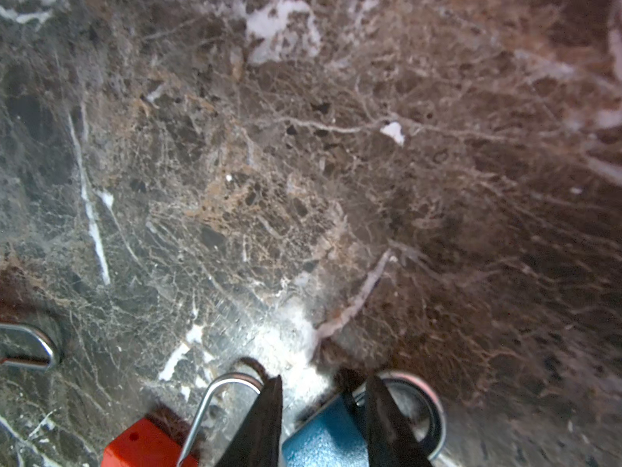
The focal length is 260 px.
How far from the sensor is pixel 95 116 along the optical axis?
139mm

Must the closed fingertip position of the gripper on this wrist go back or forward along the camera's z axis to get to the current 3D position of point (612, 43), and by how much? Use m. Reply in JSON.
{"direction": "back", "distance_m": 0.017}

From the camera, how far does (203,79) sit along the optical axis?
11.8cm

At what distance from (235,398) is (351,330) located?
0.066 metres

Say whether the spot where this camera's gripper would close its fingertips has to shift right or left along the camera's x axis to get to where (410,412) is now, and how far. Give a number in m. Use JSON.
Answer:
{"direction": "right", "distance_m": 0.036}

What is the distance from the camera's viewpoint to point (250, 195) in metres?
0.115

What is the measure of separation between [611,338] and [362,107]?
10.9 centimetres

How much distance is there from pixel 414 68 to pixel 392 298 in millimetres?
78

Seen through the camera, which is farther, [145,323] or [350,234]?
[145,323]

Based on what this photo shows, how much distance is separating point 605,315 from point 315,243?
98mm

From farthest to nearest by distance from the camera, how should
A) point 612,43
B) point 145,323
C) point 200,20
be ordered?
point 145,323 > point 200,20 > point 612,43

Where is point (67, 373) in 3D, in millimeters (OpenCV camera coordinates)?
(-143, 77, 158)

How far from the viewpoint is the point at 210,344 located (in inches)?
4.95

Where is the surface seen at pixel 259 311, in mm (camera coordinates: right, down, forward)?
(-22, 33, 117)

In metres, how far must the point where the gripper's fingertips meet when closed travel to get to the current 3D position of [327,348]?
0.018

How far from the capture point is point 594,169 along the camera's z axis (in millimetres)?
78

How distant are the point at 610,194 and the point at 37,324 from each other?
0.909 ft

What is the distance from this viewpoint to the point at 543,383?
0.279 ft

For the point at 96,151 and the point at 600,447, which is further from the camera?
the point at 96,151

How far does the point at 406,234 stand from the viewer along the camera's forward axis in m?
0.096

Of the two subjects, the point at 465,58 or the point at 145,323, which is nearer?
the point at 465,58

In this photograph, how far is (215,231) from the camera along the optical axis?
0.121 m

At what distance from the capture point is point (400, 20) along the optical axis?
0.304 ft

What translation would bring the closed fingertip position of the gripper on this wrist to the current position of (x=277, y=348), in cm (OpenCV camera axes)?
(-1.7, -0.5, 2.2)

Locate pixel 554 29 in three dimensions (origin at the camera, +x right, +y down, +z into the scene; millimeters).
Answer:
(75, -59, 79)

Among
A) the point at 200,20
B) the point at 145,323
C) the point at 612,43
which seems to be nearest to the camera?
the point at 612,43

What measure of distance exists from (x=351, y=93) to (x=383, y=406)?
0.321 ft
